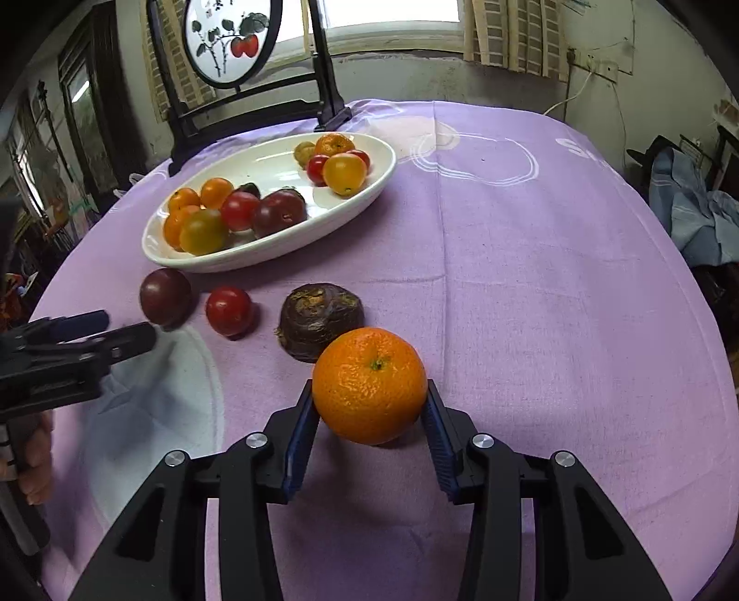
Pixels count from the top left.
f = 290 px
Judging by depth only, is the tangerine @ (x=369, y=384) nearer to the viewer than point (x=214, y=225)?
Yes.

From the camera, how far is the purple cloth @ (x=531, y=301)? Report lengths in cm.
14.9 centimetres.

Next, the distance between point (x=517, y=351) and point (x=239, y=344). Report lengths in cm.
15.7 centimetres.

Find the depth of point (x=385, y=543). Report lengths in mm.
89 millimetres.

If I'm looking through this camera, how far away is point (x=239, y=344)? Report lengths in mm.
157 millimetres.

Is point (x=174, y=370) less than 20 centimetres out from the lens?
Yes.

